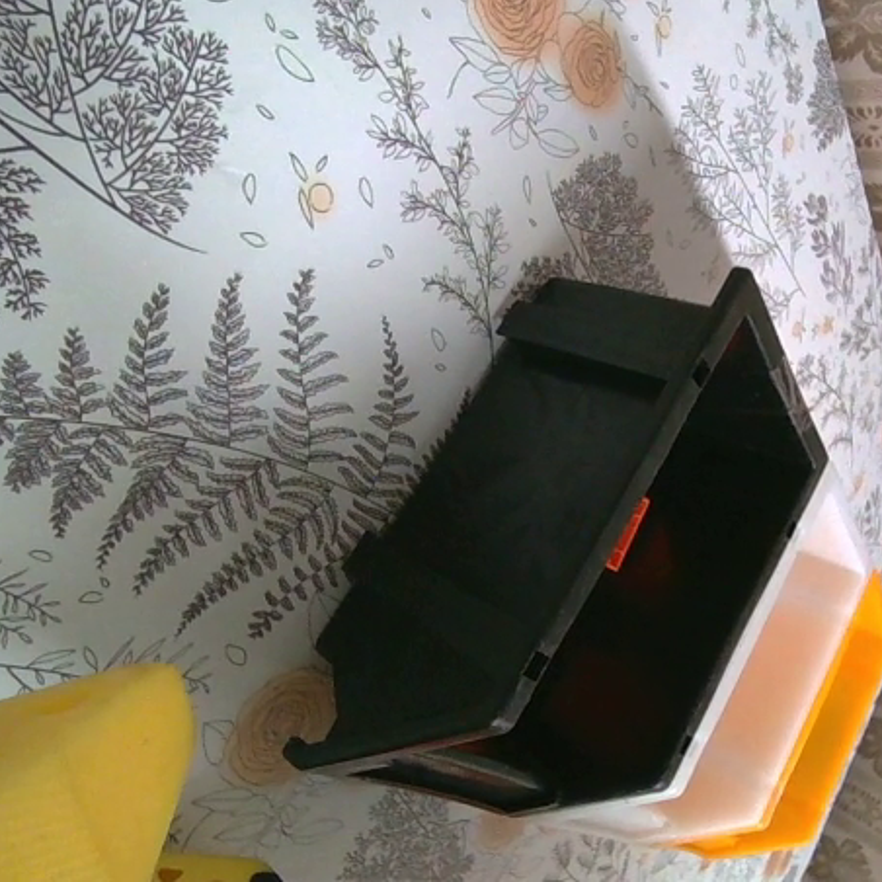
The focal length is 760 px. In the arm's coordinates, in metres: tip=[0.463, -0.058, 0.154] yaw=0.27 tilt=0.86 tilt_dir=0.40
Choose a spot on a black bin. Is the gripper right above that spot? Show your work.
Black bin: pixel (447, 590)
Where the gripper would land: (126, 437)
Gap right in the picture ≈ 0.056 m
Gap up in the picture ≈ -0.052 m
Picture right, in the arm's axes = (cos(yaw), sin(yaw)) = (cos(0.27), sin(0.27)) = (0.964, 0.267)
Picture up, in the arm's axes = (-sin(yaw), cos(yaw)) = (-0.267, 0.964)
Move = gap right × picture right + gap up × picture up = 0.056 × (0.964, 0.267) + (-0.052) × (-0.267, 0.964) = (0.068, -0.035) m
Goal = tip + move = (0.463, -0.058) + (0.068, -0.035) = (0.531, -0.093) m
Distance to move = √(0.068² + (-0.035)²) = 0.076 m
Lined up (within 0.02 m)? 0.076 ≥ 0.02, so no
